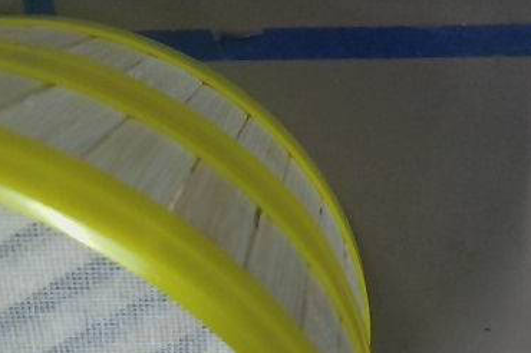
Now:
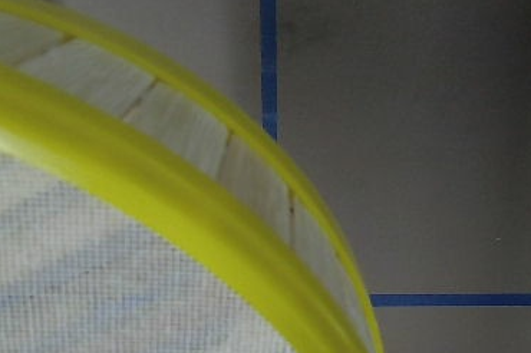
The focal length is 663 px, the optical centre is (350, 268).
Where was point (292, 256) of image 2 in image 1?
moved
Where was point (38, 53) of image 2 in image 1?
moved
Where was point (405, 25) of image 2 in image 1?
out of view
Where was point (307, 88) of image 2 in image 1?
out of view
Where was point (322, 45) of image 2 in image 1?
out of view
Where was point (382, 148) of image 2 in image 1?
out of view
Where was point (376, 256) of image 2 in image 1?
out of view
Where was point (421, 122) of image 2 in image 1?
out of view
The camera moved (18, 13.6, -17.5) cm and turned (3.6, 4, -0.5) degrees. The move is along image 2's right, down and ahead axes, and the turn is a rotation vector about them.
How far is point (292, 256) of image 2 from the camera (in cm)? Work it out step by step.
In image 1: it moved, so can't triangulate
Depth by eye ≈ 11.4 cm
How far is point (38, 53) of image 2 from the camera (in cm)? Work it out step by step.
In image 1: it moved, so can't triangulate
Depth by eye ≈ 11.0 cm
